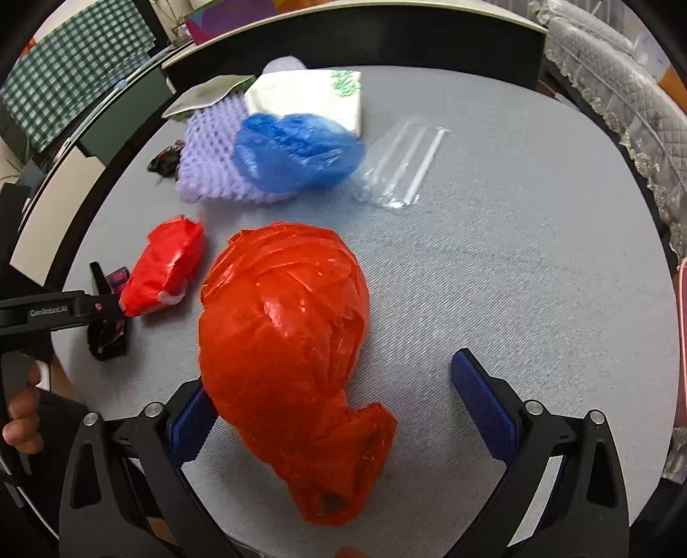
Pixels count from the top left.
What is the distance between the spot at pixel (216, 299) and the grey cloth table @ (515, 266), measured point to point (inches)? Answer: ~5.9 inches
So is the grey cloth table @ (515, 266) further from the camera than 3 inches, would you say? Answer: yes
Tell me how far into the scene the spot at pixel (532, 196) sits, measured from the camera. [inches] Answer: ~5.7 inches
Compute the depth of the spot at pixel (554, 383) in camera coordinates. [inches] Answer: ~3.9 inches
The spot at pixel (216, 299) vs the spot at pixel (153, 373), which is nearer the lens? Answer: the spot at pixel (216, 299)
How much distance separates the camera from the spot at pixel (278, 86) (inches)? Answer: ~6.5 inches
